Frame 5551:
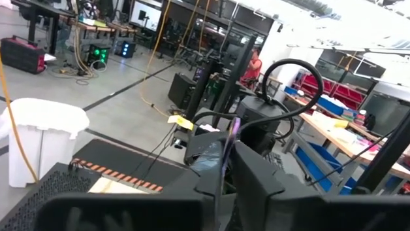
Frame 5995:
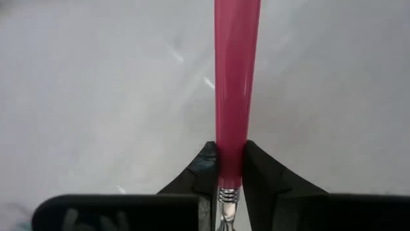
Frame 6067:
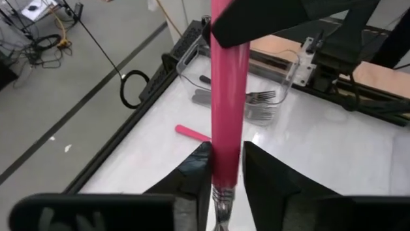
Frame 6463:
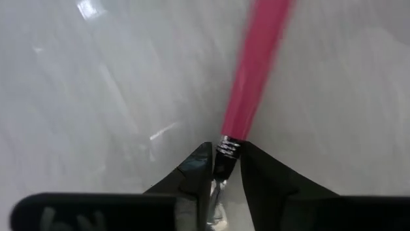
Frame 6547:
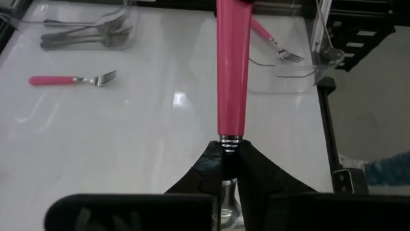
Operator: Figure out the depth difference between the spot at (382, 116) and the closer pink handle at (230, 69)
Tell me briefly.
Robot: About 1.3 m.
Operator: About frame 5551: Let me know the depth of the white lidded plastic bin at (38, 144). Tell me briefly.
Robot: Around 1.4 m.
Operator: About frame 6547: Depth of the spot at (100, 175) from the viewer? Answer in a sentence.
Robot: I'd say 0.4 m.
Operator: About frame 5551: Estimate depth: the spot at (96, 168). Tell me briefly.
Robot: 1.9 m, roughly.
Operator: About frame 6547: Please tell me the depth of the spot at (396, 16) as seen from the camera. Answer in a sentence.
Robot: It's about 0.5 m away.
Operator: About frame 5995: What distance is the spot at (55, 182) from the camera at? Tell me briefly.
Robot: Roughly 0.2 m.
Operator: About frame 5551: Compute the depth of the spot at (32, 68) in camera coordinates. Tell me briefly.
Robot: 3.2 m from the camera.
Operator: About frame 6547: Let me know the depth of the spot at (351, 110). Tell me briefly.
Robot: Depth: 1.4 m.
